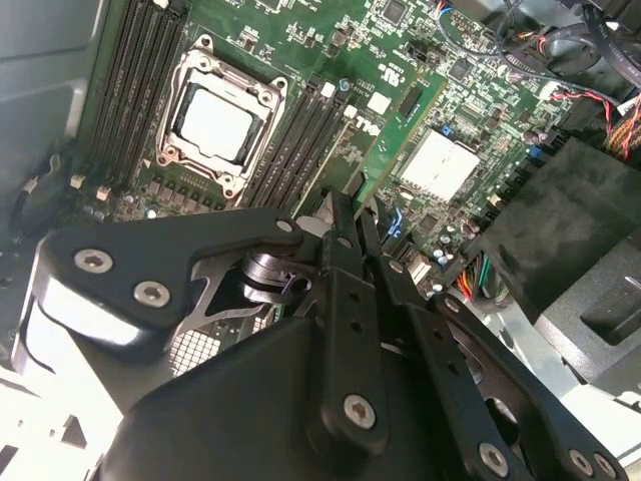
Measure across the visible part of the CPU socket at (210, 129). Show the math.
True size ≈ 8.2 cm
Edges: (191, 169), (240, 71)
Size in the image = √((240 - 191)² + (169 - 71)²) = 110 px
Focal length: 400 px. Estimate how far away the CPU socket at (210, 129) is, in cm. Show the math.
Distance from the camera = focal length × true size / size in the image = 400 × 8.2 / 110 = 29.8 cm
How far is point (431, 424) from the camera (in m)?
0.08
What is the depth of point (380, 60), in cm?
26.8
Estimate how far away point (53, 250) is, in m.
0.07
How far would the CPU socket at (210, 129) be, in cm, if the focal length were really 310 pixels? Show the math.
Distance from the camera = focal length × true size / size in the image = 310 × 8.2 / 110 = 23.1 cm
